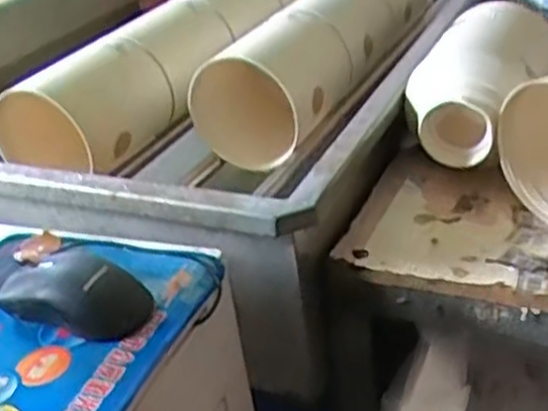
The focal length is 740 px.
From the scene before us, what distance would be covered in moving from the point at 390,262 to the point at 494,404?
32.2 cm

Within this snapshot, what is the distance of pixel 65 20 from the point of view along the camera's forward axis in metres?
1.667

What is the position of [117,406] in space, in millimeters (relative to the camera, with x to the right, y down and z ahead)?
(-95, 122, 459)

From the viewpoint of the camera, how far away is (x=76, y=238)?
0.623 meters

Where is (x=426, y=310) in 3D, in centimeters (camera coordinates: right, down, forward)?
(13.3, 9.2, 64.6)

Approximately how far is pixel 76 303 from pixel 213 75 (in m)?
0.388

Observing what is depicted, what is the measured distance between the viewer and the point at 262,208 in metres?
0.600

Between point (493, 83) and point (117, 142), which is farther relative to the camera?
point (117, 142)

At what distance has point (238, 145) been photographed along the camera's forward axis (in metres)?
0.871

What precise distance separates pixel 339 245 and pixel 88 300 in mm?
254

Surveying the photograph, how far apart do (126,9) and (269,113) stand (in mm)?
1035

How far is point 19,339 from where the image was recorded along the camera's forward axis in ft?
1.689

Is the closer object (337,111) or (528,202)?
(528,202)

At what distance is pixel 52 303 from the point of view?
515 millimetres

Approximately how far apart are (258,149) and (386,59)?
0.925 ft

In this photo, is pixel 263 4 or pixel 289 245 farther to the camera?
pixel 263 4

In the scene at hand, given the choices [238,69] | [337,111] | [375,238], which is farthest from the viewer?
[337,111]

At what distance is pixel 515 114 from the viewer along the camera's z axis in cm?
70.9

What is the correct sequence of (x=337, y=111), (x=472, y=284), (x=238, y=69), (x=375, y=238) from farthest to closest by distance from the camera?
(x=337, y=111) → (x=238, y=69) → (x=375, y=238) → (x=472, y=284)

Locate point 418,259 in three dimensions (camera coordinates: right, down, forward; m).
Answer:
(0.129, 0.048, 0.659)

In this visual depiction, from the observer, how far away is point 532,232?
66.2 centimetres

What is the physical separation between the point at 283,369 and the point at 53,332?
0.266 meters

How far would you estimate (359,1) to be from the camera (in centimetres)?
98.7
